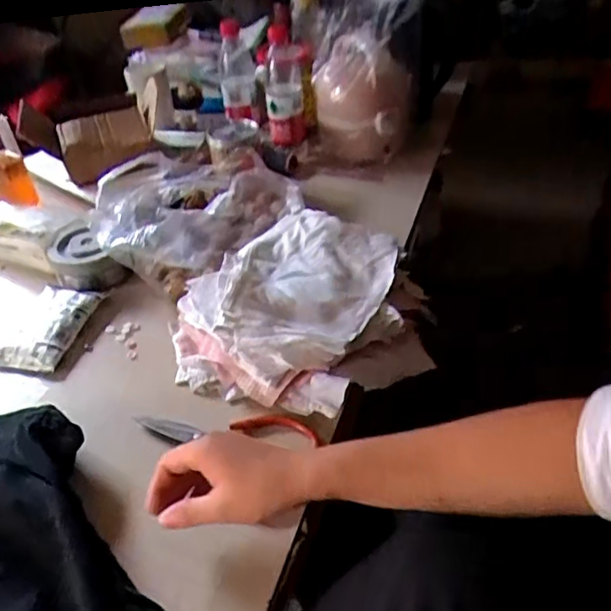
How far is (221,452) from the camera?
1.453 ft

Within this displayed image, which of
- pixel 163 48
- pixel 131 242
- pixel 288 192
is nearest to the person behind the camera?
pixel 131 242

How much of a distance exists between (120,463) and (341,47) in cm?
70.4

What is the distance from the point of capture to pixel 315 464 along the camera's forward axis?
16.54 inches

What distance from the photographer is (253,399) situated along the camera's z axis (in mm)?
601

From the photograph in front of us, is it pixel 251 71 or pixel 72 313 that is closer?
pixel 72 313

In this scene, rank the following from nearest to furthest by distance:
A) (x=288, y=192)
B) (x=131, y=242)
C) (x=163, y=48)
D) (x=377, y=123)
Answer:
(x=131, y=242)
(x=288, y=192)
(x=377, y=123)
(x=163, y=48)

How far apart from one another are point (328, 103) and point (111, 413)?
1.974 feet

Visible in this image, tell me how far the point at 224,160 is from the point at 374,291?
364 mm

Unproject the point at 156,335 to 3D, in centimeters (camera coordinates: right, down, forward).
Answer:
(-18.1, 3.6, 70.3)

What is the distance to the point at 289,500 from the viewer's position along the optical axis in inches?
16.62

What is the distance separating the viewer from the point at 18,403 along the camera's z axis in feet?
2.11

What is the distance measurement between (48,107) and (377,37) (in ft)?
3.84

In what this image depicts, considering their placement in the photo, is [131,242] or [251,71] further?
[251,71]

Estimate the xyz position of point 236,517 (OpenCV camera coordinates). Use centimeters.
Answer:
(-5.1, 15.6, 42.6)

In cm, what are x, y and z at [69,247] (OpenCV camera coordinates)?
(-32.4, -8.0, 79.2)

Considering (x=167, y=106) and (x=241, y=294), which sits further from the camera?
(x=167, y=106)

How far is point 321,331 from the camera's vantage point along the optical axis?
58.8cm

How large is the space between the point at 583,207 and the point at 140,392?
1.20 m

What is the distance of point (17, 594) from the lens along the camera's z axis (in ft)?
1.49

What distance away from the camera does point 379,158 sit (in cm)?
95.5

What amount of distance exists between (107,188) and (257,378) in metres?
0.43

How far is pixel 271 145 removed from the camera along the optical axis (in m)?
1.02
